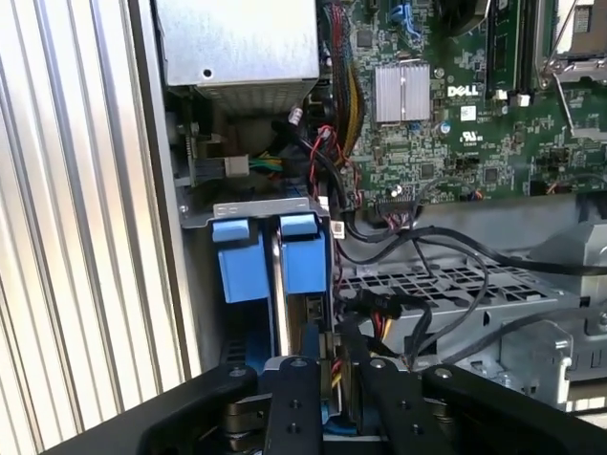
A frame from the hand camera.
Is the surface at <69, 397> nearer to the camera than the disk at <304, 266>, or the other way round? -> Pretty sure it's the disk at <304, 266>.
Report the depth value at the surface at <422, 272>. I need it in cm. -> It's about 34.0 centimeters away.
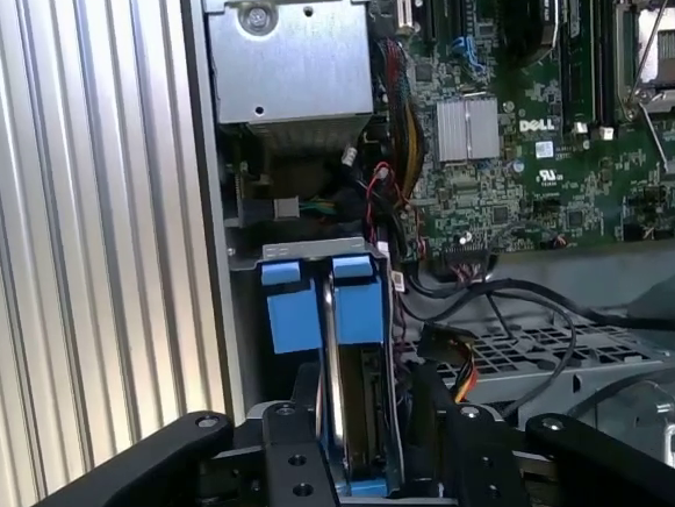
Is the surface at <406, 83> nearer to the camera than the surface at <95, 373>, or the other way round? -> Pretty sure it's the surface at <406, 83>.
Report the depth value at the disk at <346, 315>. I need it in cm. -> It's about 20.5 centimeters away.
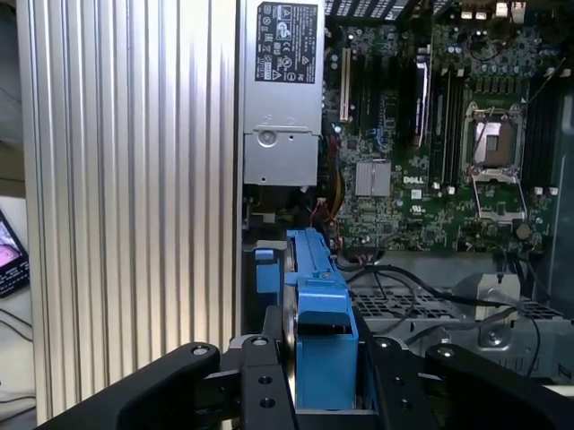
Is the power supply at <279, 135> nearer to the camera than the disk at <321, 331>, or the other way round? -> Pretty sure it's the disk.
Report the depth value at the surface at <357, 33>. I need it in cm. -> It's about 43.5 centimeters away.
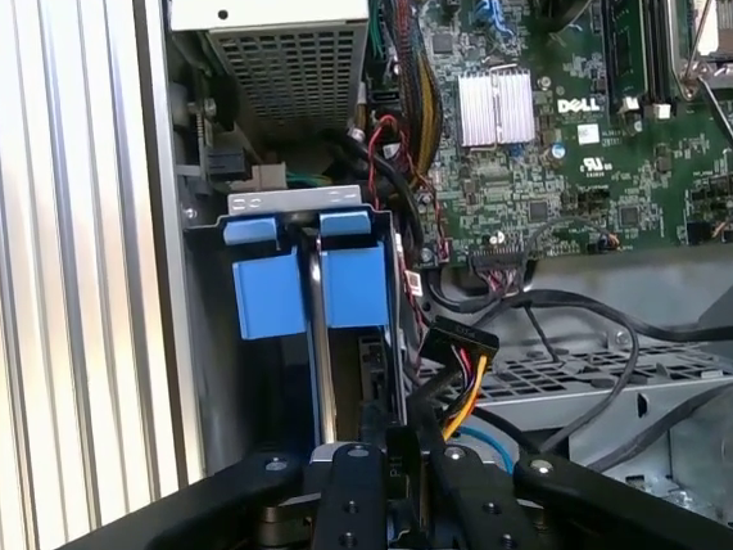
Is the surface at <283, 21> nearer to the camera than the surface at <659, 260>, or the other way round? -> Pretty sure it's the surface at <283, 21>.
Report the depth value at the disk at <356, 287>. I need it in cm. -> It's about 17.2 centimeters away.
